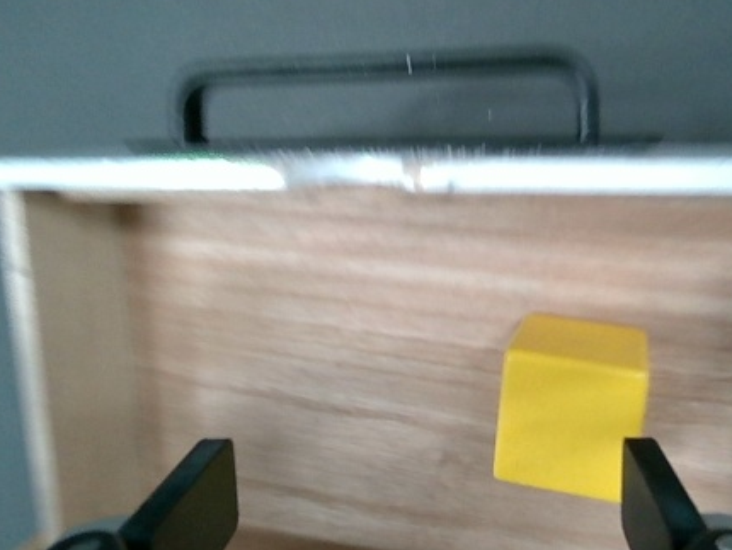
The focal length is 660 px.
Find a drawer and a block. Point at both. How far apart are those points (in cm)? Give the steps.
Drawer: pixel (421, 172), depth ≈ 19.9 cm
Block: pixel (576, 406), depth ≈ 20.5 cm
Difference across the image ≈ 8.7 cm
Depth difference = 20.5 − 19.9 = 0.6 cm
Total distance = √(difference across the image² + depth difference²) = √(8.7² + 0.6²) = 8.7 cm
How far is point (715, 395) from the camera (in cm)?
25.0
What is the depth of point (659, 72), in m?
0.335
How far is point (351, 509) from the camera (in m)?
0.297
